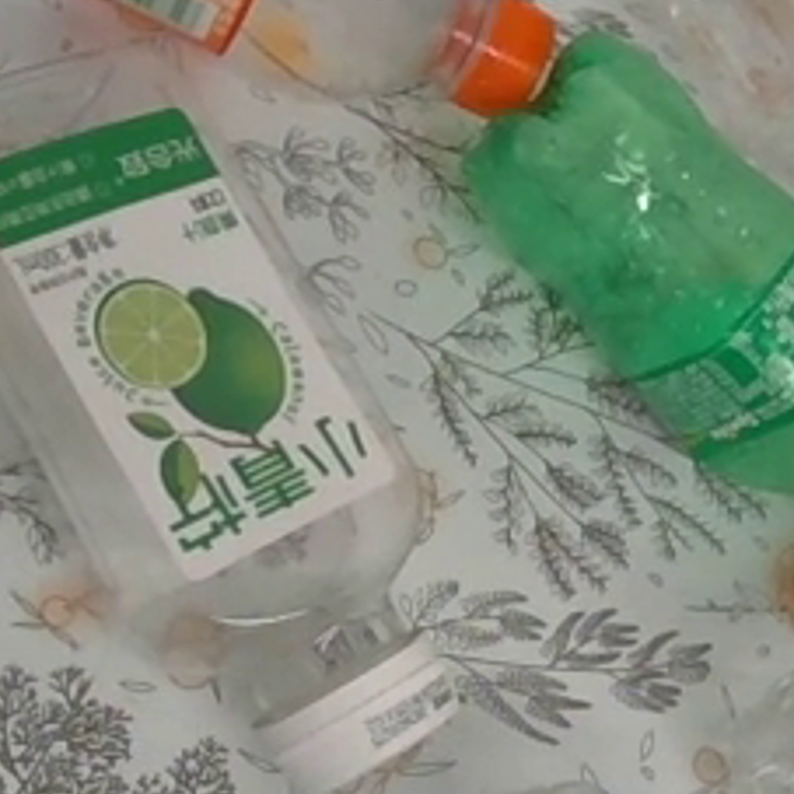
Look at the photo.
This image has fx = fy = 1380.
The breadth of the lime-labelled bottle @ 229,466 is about 6 centimeters.
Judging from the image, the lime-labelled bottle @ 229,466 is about 16 centimeters long.
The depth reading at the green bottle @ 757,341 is 33 centimeters.
